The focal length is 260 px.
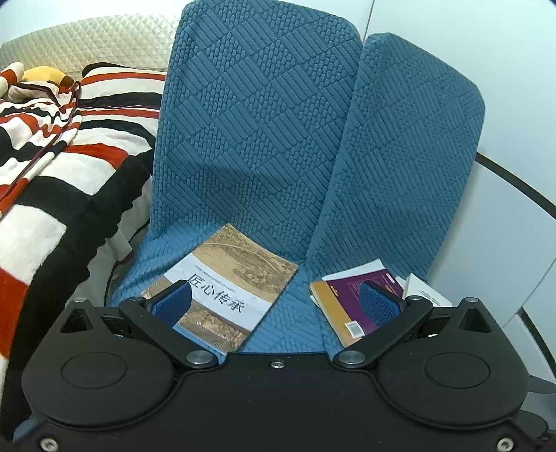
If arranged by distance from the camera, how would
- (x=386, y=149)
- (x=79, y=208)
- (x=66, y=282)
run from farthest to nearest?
(x=386, y=149)
(x=79, y=208)
(x=66, y=282)

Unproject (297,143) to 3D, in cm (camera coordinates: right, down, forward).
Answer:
(4.6, -17.2, 51.1)

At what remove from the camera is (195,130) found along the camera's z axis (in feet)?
1.582

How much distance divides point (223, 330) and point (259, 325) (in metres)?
0.069

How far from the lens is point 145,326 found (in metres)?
0.073

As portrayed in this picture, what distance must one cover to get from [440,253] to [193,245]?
696mm

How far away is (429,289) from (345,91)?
500 millimetres

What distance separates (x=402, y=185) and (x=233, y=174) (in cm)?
36.7

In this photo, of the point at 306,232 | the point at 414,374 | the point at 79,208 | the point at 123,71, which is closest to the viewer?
the point at 414,374

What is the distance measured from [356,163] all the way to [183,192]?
376mm

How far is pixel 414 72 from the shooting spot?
1.314 feet

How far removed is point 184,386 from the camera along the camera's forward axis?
4.9 cm

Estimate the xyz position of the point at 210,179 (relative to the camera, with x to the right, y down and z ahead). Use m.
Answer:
(-0.141, -0.103, 0.543)

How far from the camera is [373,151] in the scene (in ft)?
1.592

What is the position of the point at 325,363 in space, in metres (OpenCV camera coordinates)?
(0.013, 0.036, 0.061)

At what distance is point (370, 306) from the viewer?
12.7 cm

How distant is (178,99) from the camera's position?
1.466 ft

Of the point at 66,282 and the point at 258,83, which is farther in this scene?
the point at 258,83

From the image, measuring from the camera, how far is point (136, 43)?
1.020m

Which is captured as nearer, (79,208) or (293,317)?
(79,208)

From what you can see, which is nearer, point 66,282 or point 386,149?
point 66,282

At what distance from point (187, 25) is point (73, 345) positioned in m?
0.551

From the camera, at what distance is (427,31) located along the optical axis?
60.7cm
